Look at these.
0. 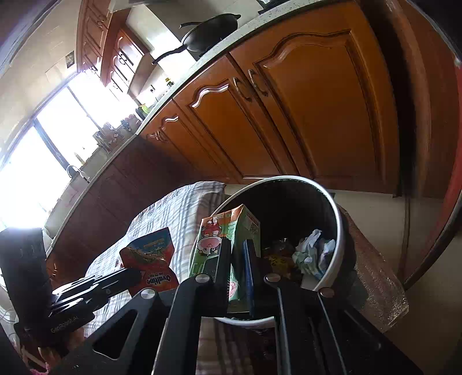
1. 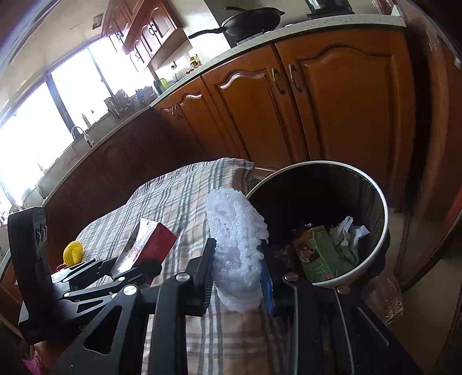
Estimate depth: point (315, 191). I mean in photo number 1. Depth: 28.3 centimetres.
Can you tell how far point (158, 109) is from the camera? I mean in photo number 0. Approximately 93.8 centimetres.
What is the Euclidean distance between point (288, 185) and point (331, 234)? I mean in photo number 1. Around 10.7 centimetres.
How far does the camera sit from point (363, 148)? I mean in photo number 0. 46.7 centimetres or so.
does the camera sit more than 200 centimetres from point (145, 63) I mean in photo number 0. no
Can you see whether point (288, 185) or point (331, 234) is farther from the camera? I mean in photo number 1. Point (288, 185) sits farther back.
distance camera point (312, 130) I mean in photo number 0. It's about 55.0 centimetres away.
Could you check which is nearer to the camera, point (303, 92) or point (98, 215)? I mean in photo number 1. Point (303, 92), I think.
